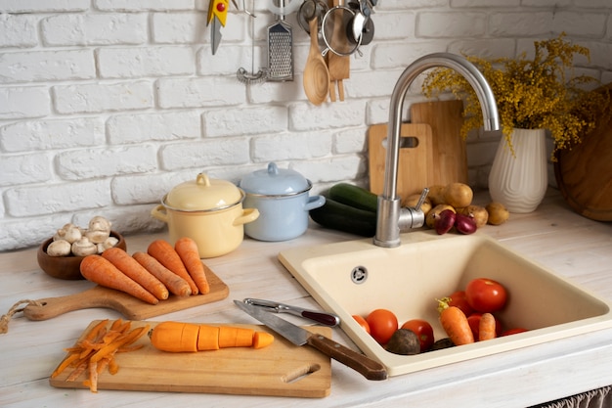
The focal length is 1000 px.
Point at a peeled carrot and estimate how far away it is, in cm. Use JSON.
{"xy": [204, 338], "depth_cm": 167.9}
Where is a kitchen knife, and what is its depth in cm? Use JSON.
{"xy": [318, 343], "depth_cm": 168.1}
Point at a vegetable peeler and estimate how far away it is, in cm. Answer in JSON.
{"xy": [295, 311], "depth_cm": 182.5}
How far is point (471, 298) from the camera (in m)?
2.072
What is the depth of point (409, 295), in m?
2.165
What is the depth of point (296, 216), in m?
2.169
